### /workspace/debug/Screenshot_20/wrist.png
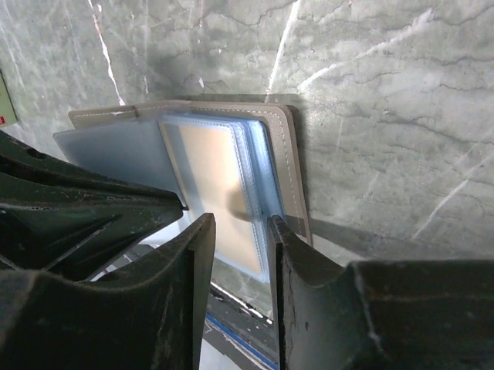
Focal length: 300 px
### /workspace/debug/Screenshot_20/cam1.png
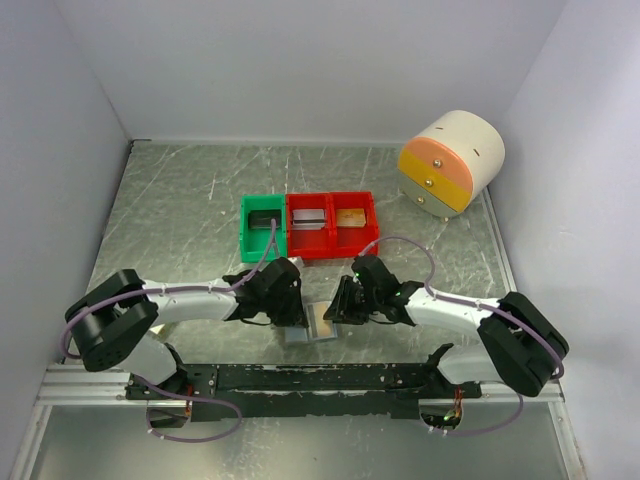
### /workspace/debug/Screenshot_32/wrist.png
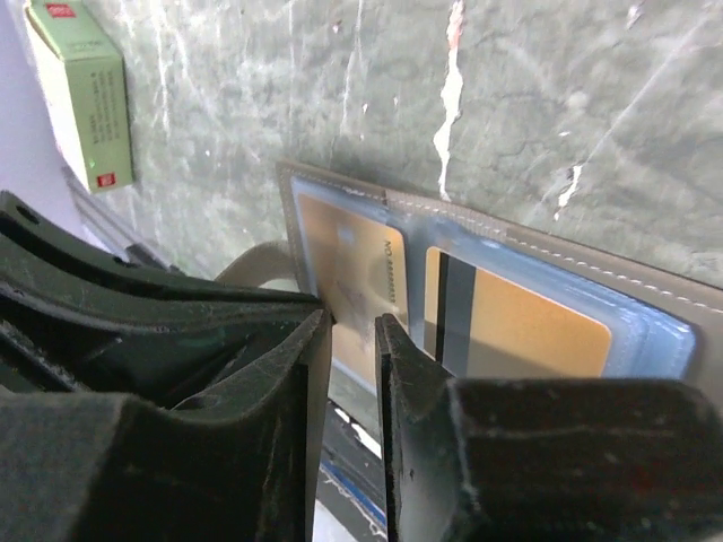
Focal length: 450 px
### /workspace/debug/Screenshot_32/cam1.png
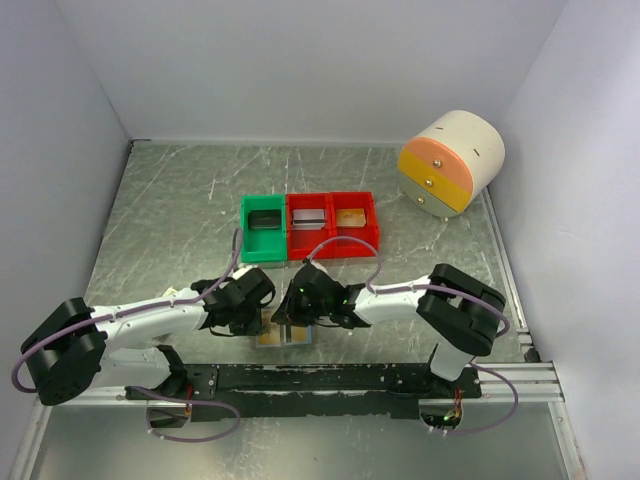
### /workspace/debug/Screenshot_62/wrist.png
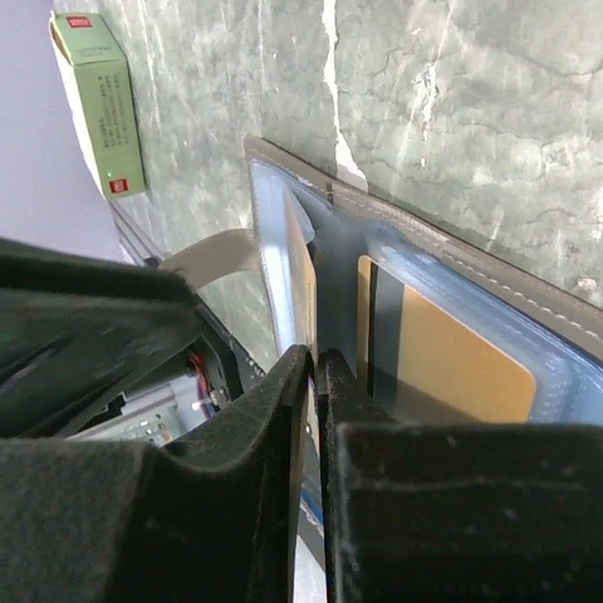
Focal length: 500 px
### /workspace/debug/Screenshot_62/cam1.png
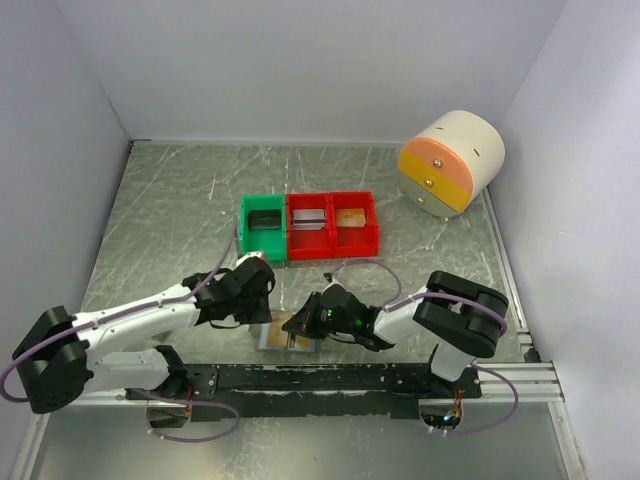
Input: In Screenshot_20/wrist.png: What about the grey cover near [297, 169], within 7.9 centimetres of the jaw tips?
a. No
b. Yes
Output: b
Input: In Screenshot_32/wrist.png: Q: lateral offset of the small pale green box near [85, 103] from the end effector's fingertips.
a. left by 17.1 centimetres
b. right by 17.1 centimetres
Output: a
